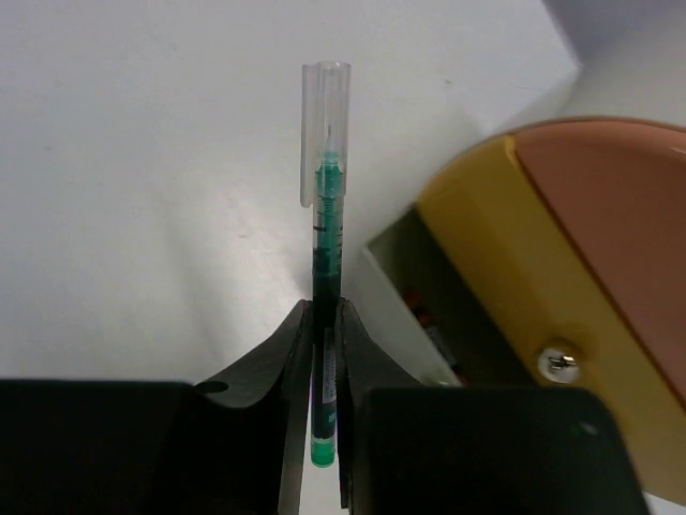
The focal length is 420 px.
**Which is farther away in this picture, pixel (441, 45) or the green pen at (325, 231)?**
pixel (441, 45)

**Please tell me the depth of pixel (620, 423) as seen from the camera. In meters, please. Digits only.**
0.221

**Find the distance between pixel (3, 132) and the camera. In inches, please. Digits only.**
10.7

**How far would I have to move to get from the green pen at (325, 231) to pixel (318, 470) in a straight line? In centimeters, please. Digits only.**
22.4

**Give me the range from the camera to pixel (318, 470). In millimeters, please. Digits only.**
299

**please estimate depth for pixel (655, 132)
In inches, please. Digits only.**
5.4

